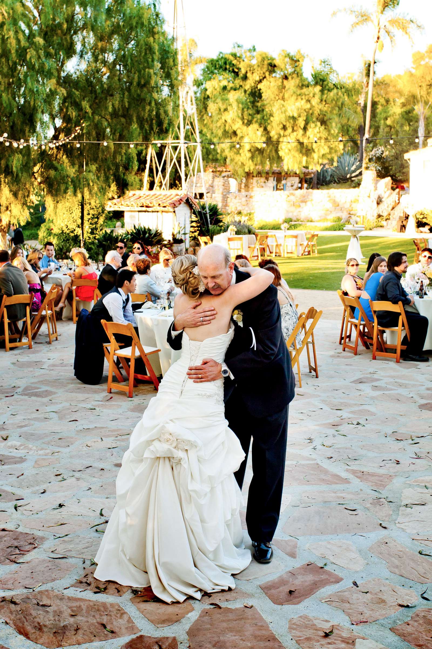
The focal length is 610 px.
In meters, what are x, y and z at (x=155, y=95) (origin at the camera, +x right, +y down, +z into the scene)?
(-2.38, -8.95, 23.95)

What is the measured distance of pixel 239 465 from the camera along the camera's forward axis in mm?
3273

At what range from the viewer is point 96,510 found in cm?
404

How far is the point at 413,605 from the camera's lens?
117 inches

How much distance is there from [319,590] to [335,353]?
6292 millimetres

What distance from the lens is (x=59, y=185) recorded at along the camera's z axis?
22.4 metres

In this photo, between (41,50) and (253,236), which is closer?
(41,50)

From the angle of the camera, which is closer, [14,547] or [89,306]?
[14,547]

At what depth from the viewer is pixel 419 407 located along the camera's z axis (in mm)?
6406

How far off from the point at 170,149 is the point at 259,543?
79.1ft

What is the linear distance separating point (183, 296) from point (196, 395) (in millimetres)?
534

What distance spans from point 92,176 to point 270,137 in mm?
16761

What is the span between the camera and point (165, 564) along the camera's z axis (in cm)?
302

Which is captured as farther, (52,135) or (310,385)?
(52,135)

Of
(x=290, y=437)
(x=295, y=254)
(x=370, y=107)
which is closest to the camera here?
(x=290, y=437)

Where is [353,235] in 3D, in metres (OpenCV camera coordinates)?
(4.28, -2.77, 19.11)

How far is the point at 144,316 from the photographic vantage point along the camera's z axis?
23.5 feet

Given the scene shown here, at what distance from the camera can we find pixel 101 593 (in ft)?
10.0

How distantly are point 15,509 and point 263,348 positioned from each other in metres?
2.12

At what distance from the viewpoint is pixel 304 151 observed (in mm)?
35781

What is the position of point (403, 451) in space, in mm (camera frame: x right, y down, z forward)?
(1578, 1066, 5152)

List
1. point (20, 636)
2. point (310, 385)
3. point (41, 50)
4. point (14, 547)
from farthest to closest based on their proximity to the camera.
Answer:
1. point (41, 50)
2. point (310, 385)
3. point (14, 547)
4. point (20, 636)

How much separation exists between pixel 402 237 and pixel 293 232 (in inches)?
189
